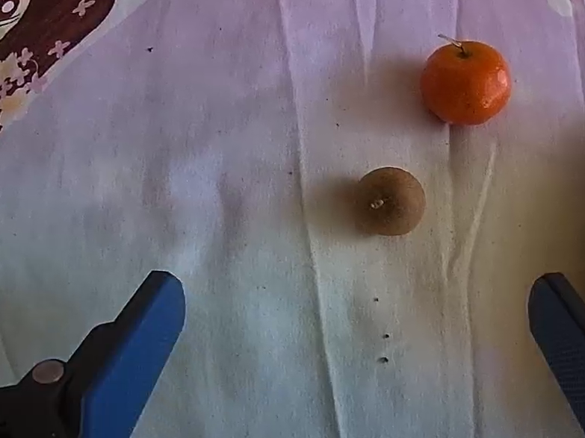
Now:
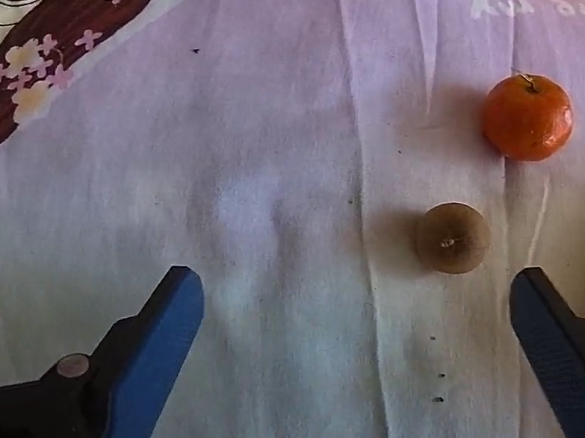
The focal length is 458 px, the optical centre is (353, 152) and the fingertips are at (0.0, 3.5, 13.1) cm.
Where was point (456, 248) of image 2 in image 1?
[387, 209]
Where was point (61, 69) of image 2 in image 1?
[37, 76]
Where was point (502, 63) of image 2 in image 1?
[444, 35]
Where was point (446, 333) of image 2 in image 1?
[389, 294]
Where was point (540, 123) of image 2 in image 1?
[471, 85]
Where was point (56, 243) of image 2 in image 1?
[33, 225]
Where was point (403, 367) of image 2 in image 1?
[346, 328]
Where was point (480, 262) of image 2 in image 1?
[418, 223]
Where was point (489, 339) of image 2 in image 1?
[436, 301]
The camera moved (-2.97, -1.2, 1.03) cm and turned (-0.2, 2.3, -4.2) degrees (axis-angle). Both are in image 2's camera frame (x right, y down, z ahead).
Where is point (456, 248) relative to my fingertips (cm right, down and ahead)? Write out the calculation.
Same point in image 1: (387, 209)
Lens distortion: small
Without the rotation = (387, 209) rotated by (0.2, -2.3, 4.2) degrees = (364, 209)
Shift in x = 364 - 456 = -92 px
Pixels from centre = 364 - 353 = 11 px
Depth = (focal length × move right - pixels from centre × move ahead) / shift = (458 × (-2.97) - 11 × 1.03) / (-92) = (-1360.26 - 11.33) / (-92) = -1371.59 / (-92) = 14.9 cm
Right of the camera ≈ 3.5 cm
Down from the camera ≈ 3.3 cm
Offset = (right, down, depth) - fingertips = (3.5, 3.3, 14.9) - (0.0, 3.5, 13.1) = (3.5, -0.2, 1.8) cm
Between the fingers? no
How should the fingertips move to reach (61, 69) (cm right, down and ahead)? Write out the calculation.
Same point in image 1: (37, 76)
Lens distortion: too large to triangulate
Estimated depth ≈ 14.4 cm
Right of the camera ≈ -10.9 cm
Down from the camera ≈ -3.1 cm
Offset = (right, down, depth) - fingertips = (-10.9, -3.1, 14.4) - (0.0, 3.5, 13.1) = (-10.9, -6.6, 1.3) cm
Between the fingers? no
